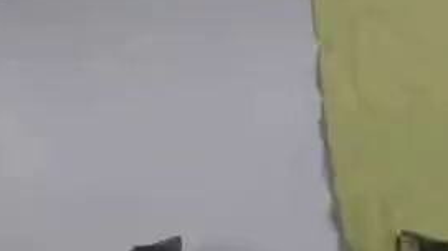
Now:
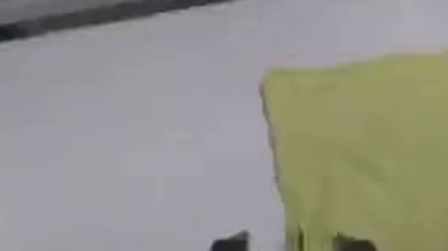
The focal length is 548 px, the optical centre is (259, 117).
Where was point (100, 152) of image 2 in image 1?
[139, 99]
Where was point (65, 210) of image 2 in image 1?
[90, 157]
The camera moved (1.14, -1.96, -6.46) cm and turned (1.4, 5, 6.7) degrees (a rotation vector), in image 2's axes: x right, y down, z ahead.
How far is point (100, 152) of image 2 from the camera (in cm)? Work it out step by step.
Match in image 1: (139, 99)
Lens distortion: small
Corrected for the turn = (139, 99) rotated by (-1.4, -5, -6.7) degrees = (87, 129)
Parallax in y = 129 - 152 = -23 px
Pixels from centre = 129 - 117 = 12 px
Depth = (focal length * move down - pixels from centre * move ahead) / parallax = (548 * (-1.96) - 12 * (-6.46)) / (-23) = (-1074.08 - (-77.52)) / (-23) = -996.56 / (-23) = 43.3 cm
